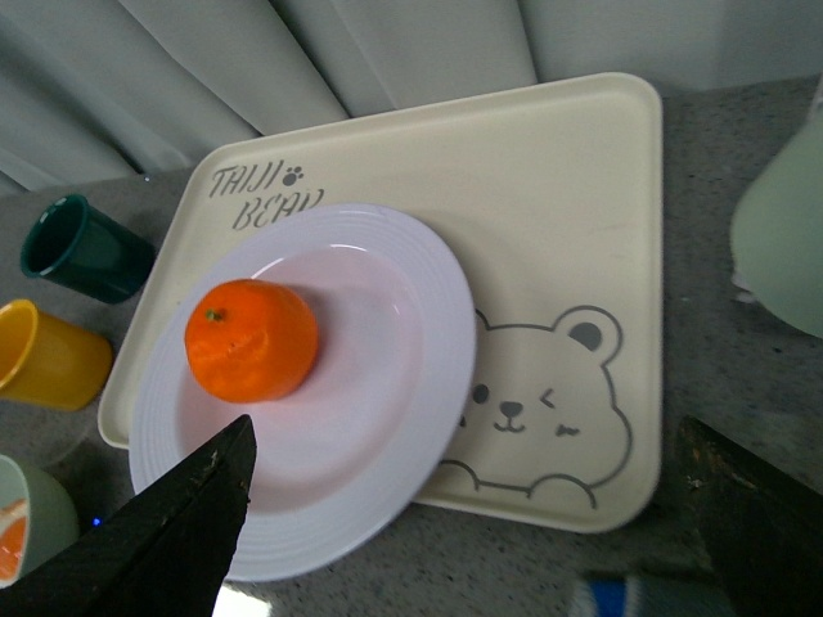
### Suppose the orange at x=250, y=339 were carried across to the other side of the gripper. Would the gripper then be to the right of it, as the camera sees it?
no

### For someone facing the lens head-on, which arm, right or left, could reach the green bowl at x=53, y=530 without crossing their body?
right

